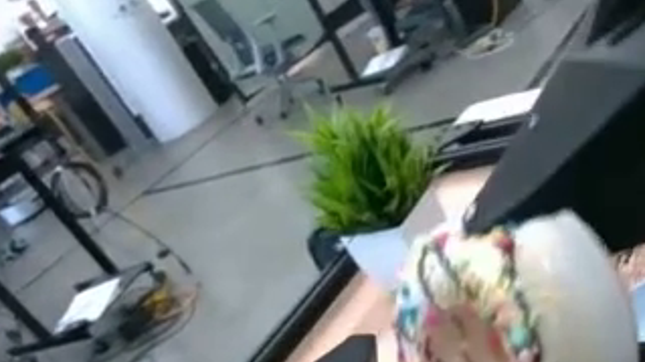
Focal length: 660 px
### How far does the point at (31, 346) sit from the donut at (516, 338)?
10.8 ft

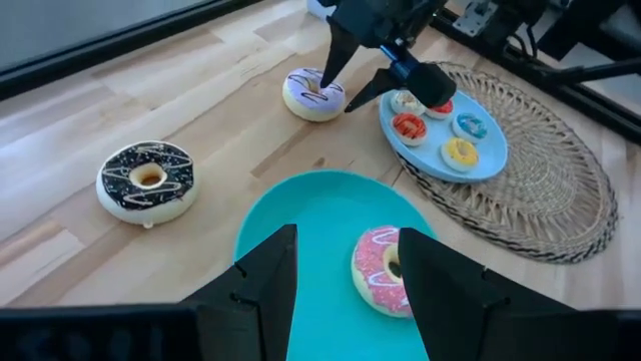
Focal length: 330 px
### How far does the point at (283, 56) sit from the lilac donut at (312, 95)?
0.4 ft

